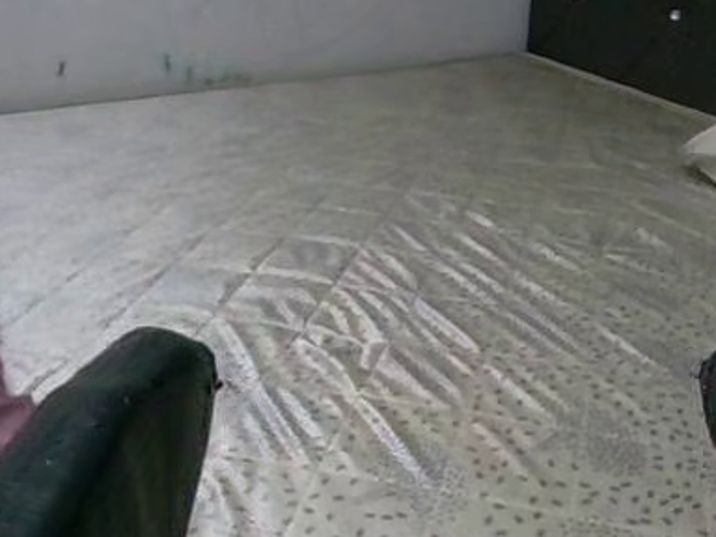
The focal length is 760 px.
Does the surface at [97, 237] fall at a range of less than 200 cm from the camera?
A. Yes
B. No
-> A.
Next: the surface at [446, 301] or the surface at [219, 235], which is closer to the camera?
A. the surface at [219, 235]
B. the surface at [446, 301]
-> B.
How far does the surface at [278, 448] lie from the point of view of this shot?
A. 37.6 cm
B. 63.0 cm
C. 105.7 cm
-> B.
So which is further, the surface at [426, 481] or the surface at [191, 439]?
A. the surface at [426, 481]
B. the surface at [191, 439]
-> A.
